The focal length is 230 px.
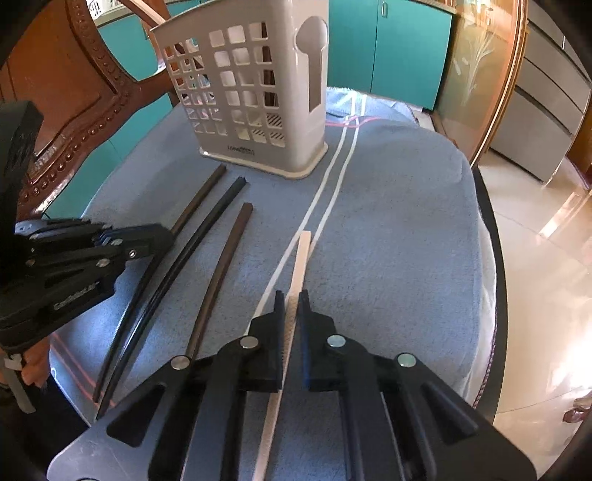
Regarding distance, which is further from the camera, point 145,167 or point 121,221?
point 145,167

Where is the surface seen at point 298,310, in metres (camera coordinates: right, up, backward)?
(0.003, -0.038, -0.119)

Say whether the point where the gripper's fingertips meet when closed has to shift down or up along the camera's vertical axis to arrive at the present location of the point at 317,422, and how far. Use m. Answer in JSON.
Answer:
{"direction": "down", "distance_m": 0.060}

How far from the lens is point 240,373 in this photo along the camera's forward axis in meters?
0.062

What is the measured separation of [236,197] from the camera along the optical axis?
0.599 feet

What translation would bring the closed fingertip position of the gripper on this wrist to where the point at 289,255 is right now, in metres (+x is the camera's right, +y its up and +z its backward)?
(-0.004, 0.027, -0.021)

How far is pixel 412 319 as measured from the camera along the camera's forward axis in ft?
0.381

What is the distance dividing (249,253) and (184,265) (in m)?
0.050

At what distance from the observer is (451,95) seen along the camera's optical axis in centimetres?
79.9

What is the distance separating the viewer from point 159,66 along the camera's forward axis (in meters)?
0.214

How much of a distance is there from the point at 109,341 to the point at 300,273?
155mm

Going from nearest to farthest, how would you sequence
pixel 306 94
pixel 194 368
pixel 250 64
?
pixel 194 368
pixel 250 64
pixel 306 94

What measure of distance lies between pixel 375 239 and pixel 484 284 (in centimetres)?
9.7

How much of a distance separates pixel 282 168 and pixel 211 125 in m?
0.081

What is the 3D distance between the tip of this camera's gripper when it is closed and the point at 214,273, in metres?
0.056

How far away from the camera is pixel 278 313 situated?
0.329ft

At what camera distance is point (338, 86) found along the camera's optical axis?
3.967ft

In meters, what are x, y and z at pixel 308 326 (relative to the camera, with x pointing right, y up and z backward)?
(0.006, -0.036, -0.090)

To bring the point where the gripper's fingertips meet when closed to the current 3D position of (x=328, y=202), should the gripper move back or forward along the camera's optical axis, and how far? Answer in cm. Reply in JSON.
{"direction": "forward", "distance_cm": 4.0}

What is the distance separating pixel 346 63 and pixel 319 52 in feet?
4.420

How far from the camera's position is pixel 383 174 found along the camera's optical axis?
173mm

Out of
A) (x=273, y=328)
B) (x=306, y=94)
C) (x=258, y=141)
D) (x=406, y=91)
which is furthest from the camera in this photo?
(x=406, y=91)

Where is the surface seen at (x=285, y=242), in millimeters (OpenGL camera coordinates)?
(-5, -1, -155)

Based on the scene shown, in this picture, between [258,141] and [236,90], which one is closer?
[236,90]

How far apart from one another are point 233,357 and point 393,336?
0.091 m

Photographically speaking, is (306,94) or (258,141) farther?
(258,141)

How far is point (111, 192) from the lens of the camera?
0.184 metres
